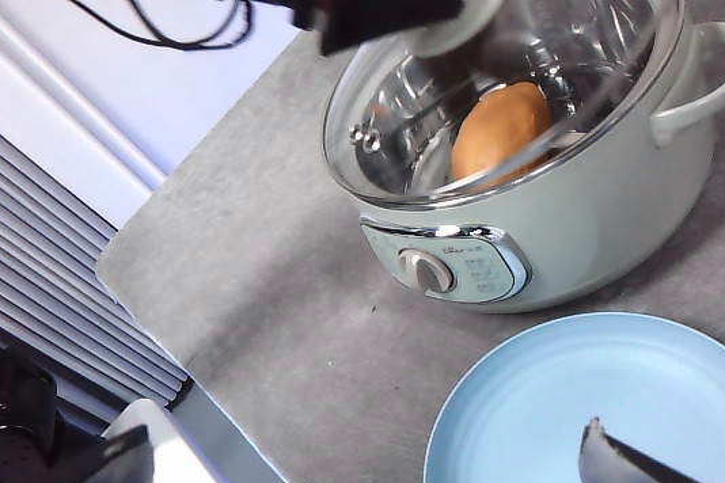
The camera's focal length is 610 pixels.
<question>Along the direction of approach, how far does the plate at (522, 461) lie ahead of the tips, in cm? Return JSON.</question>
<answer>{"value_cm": 21.1}</answer>
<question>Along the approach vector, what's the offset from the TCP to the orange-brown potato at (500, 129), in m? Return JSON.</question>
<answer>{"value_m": 0.308}</answer>
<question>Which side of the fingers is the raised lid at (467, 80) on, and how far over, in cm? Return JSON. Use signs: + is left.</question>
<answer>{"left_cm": -7.6}</answer>
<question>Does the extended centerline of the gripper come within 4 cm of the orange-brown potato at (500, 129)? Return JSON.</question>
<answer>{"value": false}</answer>
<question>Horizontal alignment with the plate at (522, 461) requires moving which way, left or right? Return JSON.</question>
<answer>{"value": "right"}</answer>
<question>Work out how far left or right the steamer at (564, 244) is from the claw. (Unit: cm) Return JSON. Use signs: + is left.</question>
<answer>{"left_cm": -11.7}</answer>
